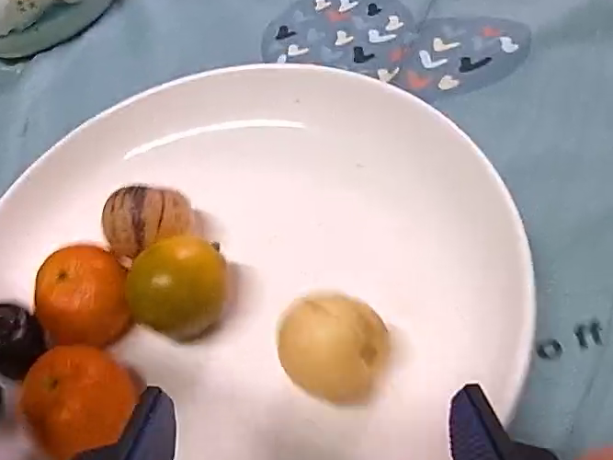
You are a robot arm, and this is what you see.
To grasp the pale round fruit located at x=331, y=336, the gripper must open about 3.9 cm.
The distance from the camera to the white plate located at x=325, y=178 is 26.2 cm.
